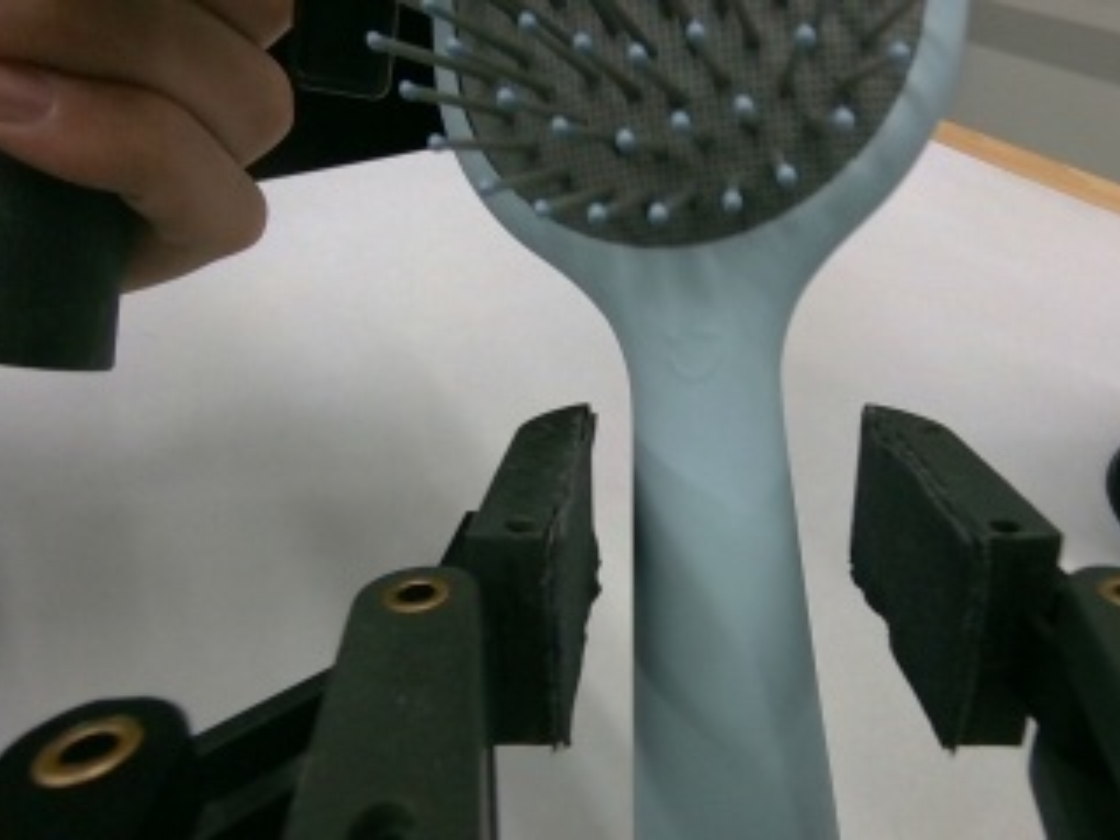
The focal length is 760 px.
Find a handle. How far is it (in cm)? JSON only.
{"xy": [36, 232], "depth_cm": 11.8}
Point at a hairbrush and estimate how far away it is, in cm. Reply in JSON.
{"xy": [684, 134], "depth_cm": 9.8}
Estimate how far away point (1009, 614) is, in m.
0.072
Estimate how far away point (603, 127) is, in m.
0.099
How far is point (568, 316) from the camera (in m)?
0.314
